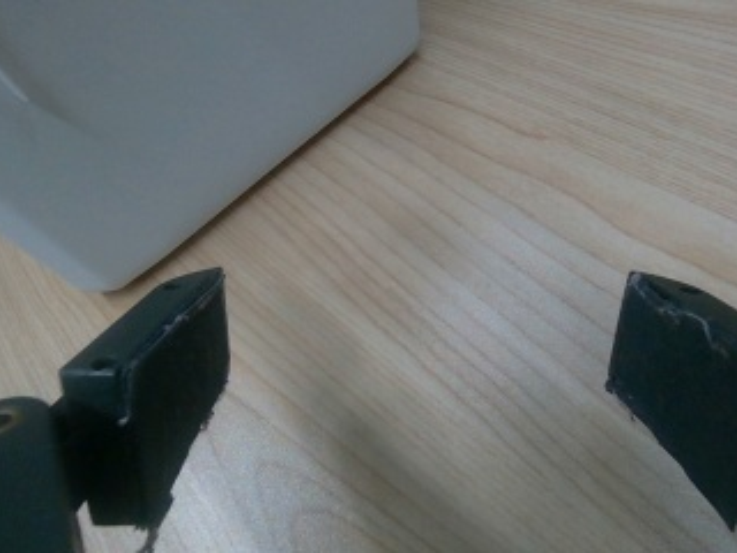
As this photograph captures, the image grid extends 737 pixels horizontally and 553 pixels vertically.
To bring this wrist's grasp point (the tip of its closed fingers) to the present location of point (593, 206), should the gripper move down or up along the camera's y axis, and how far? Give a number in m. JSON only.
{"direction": "up", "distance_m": 0.027}

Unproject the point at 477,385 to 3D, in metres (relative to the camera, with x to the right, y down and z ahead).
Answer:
(0.027, 0.027, 0.124)

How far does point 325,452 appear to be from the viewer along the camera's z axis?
12.3cm

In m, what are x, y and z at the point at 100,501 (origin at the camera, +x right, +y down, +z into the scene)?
(-0.036, 0.030, 0.067)

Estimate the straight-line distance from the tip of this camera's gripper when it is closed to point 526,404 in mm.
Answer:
38

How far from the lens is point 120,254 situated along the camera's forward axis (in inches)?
5.95

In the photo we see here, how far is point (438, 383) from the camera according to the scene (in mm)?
126

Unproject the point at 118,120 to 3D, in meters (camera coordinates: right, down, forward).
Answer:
(-0.065, -0.040, 0.129)

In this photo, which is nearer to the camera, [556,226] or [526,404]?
[526,404]

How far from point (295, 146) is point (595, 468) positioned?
134 millimetres

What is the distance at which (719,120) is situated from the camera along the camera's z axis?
152 millimetres

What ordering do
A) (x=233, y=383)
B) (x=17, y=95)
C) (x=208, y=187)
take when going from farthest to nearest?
(x=208, y=187) > (x=233, y=383) > (x=17, y=95)

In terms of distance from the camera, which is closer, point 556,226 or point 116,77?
point 116,77

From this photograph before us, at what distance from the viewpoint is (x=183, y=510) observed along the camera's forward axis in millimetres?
122

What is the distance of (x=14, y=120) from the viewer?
113mm

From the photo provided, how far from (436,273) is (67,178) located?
101mm

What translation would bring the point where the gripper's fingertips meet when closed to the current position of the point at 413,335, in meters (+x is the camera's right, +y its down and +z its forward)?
(0.003, 0.009, 0.023)

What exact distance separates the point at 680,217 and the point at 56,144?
16.4 cm

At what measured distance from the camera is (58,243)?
13.7 centimetres

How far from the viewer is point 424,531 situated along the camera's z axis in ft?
0.36

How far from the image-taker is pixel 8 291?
0.18 m

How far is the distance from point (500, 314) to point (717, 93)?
0.11m

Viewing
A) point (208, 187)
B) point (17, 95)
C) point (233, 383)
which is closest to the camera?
point (17, 95)

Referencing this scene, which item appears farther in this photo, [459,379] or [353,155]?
[353,155]

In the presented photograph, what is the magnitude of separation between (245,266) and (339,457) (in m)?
0.07

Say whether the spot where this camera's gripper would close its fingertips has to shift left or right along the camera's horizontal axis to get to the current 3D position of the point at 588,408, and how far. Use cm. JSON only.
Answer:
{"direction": "right", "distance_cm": 4.2}

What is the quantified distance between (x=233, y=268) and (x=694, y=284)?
131mm
